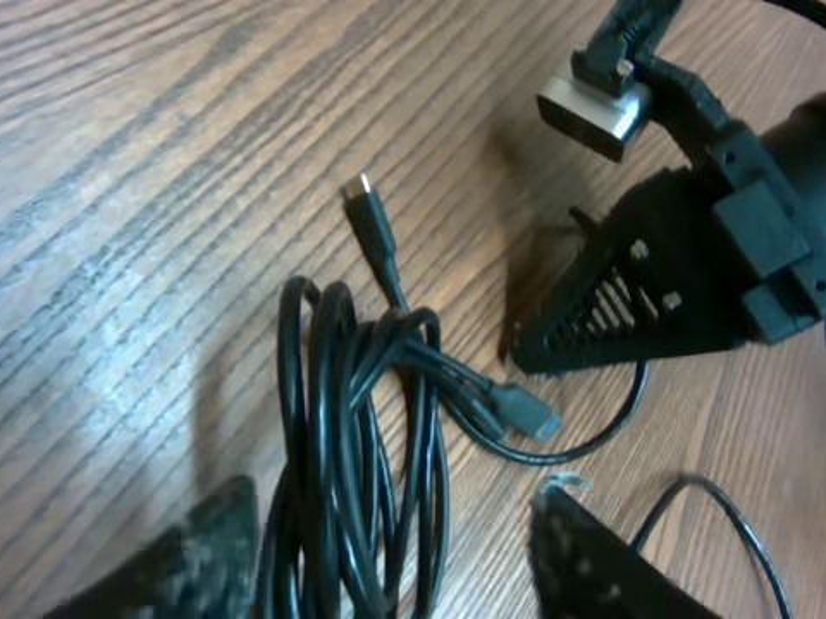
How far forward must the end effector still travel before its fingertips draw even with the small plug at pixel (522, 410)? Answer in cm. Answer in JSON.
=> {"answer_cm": 11.4}
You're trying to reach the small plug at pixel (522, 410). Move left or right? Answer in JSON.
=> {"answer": "right"}
